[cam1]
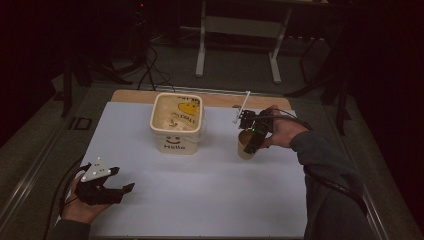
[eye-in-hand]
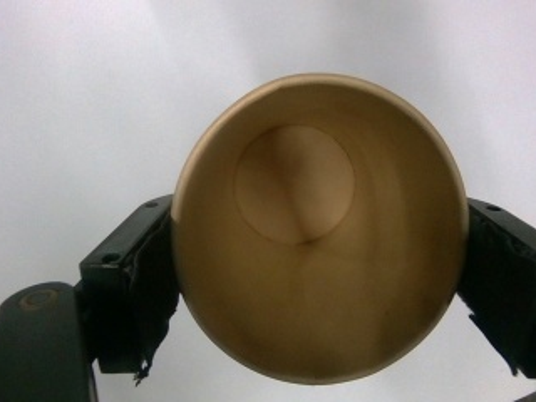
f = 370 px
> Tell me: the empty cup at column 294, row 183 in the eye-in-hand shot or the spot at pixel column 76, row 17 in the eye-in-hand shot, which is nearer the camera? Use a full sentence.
In the comparison between the empty cup at column 294, row 183 in the eye-in-hand shot and the spot at pixel column 76, row 17 in the eye-in-hand shot, the closer to the camera is the empty cup at column 294, row 183 in the eye-in-hand shot.
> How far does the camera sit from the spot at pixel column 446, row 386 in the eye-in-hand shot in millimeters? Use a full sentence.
The image puts the spot at pixel column 446, row 386 in the eye-in-hand shot at a depth of 295 mm.
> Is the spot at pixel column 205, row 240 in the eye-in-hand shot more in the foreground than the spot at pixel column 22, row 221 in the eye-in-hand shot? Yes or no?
yes
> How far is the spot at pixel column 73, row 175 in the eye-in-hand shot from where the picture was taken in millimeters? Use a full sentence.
The estimated depth of the spot at pixel column 73, row 175 in the eye-in-hand shot from the camera is 241 mm.
